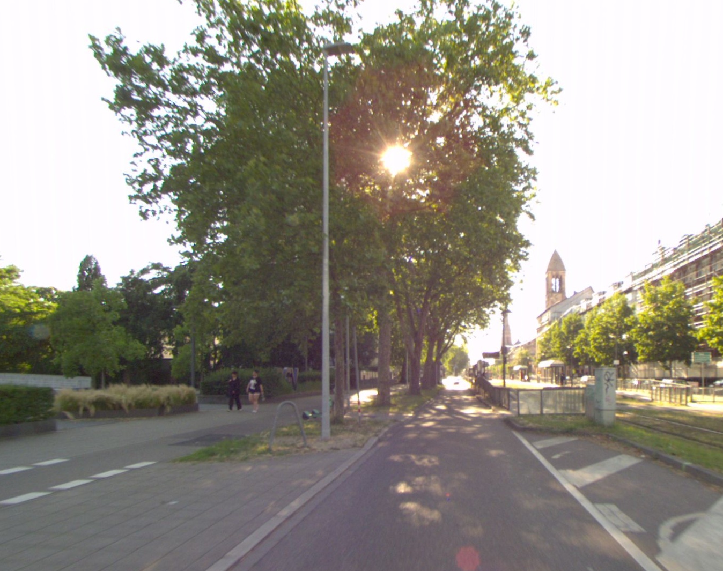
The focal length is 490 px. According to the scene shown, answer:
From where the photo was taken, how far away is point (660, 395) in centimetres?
2372

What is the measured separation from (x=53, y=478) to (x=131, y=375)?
4159 centimetres

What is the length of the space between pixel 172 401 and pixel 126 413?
2087mm

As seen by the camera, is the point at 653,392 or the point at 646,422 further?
the point at 653,392

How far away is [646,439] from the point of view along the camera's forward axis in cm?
936

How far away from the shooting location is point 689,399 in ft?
80.3

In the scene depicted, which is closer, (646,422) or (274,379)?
(646,422)

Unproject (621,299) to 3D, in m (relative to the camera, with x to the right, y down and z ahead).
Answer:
(36.74, 1.80, 64.55)

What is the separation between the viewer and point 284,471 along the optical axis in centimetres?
800

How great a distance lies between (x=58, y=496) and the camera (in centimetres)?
662

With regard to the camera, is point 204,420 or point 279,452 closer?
point 279,452

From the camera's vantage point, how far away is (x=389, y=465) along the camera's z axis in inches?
330

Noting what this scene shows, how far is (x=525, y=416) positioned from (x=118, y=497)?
11034mm

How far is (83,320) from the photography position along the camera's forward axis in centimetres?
2724

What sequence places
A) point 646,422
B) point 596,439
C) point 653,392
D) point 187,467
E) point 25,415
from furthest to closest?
point 653,392
point 646,422
point 25,415
point 596,439
point 187,467

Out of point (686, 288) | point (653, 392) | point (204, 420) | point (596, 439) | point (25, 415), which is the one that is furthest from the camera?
point (686, 288)

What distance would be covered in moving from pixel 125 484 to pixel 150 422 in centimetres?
918

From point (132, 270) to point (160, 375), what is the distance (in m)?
9.85

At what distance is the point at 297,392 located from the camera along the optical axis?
2984 centimetres

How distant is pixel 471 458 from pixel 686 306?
53.5 meters

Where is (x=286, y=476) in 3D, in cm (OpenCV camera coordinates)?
(-115, 306, 762)

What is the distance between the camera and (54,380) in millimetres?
40522

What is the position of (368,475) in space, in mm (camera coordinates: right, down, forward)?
(143, 3113, 7647)
